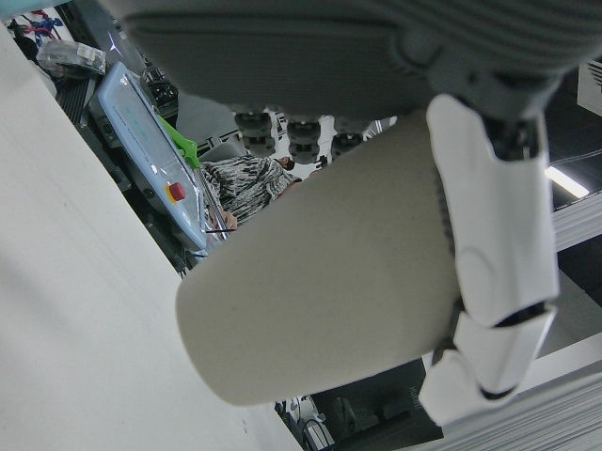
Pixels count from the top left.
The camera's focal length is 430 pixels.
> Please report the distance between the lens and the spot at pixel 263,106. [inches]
about 3.7 in
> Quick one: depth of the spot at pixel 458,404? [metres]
about 0.106 m
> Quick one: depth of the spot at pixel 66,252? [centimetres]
about 37.9 cm
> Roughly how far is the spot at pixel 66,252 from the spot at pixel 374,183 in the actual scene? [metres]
about 0.353 m
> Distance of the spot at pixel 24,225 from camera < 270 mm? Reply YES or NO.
NO
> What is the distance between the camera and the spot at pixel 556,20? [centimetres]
about 5.7 cm
